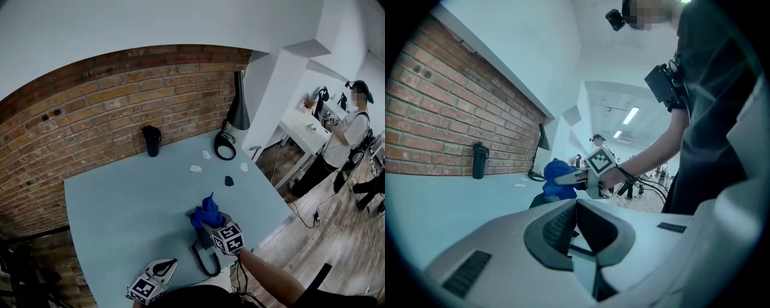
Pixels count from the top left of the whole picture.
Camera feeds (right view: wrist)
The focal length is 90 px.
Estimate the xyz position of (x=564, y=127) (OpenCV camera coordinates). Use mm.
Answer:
(-173, -349, 1186)

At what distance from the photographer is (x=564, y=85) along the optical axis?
1022 millimetres

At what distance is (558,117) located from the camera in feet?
3.38

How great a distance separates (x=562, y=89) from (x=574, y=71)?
599 mm

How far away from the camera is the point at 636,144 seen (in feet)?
16.49

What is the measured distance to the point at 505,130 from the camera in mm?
574

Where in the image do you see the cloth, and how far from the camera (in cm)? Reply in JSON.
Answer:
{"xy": [559, 168], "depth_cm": 28.3}

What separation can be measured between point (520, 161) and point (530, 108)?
0.52 metres

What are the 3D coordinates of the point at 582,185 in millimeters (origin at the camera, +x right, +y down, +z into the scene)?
(16, 100, 272)

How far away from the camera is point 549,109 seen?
0.86 metres

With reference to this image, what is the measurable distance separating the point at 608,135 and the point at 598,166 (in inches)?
217.91

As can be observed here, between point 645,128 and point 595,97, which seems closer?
point 595,97

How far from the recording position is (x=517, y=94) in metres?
0.58

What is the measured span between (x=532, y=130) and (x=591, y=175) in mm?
855

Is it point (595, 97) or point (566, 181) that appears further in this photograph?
point (595, 97)

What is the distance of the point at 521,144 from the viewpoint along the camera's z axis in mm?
757

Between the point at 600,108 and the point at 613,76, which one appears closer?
the point at 613,76

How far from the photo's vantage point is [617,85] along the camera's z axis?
120.1cm
